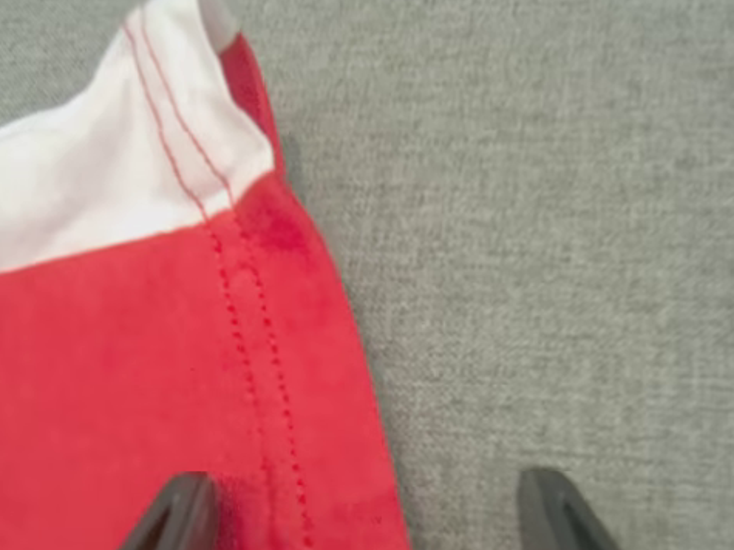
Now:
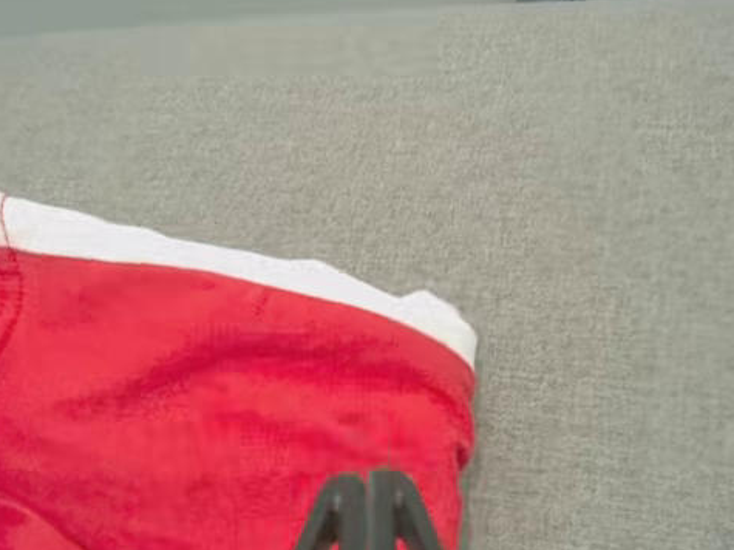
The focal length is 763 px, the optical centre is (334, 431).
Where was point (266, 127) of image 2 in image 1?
[9, 28]
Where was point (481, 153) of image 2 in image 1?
[350, 56]
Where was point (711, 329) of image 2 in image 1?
out of view
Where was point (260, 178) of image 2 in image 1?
out of view
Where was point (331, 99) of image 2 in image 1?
out of view
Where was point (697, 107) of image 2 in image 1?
out of view
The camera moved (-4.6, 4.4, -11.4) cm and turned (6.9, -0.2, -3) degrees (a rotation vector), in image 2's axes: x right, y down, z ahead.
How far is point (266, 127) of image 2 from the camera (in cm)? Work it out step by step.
Same point in image 1: (9, 28)
Lens distortion: small
Corrected for the turn = (9, 28) rotated by (-6.9, 0.2, 3) degrees = (48, 124)
Parallax in x = 48 - 266 = -218 px
Pixels from centre = 48 - 334 = -286 px
Depth = (focal length · move right - pixels from centre · move ahead) / parallax = (763 · (-4.6) - (-286) · (-11.4)) / (-218) = (-3509.8 - 3260.4) / (-218) = -6770.2 / (-218) = 31.1 cm
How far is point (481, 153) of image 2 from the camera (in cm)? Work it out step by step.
Same point in image 1: (350, 56)
Lens distortion: small
Corrected for the turn = (350, 56) rotated by (-6.9, 0.2, 3) degrees = (368, 165)
Parallax in x = 368 - 481 = -113 px
Pixels from centre = 368 - 334 = 34 px
Depth = (focal length · move right - pixels from centre · move ahead) / parallax = (763 · (-4.6) - 34 · (-11.4)) / (-113) = (-3509.8 - (-387.6)) / (-113) = -3122.2 / (-113) = 27.6 cm
